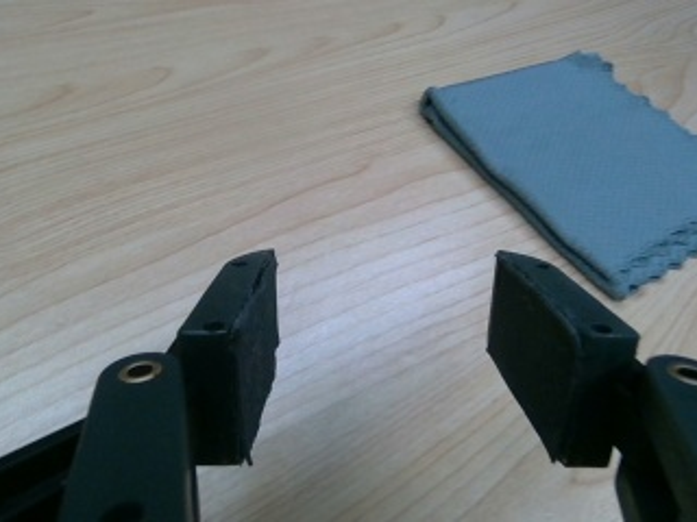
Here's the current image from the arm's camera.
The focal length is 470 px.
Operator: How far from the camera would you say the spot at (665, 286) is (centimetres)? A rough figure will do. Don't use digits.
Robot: eighteen centimetres
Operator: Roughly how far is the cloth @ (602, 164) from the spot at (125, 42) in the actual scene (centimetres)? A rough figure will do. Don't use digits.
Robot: twenty-three centimetres
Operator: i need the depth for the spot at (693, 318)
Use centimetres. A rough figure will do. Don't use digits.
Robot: seventeen centimetres
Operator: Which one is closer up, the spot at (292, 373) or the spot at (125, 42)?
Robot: the spot at (292, 373)
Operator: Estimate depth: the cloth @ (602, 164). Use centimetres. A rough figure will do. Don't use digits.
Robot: twenty-two centimetres
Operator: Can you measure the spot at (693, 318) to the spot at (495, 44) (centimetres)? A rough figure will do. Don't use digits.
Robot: eighteen centimetres
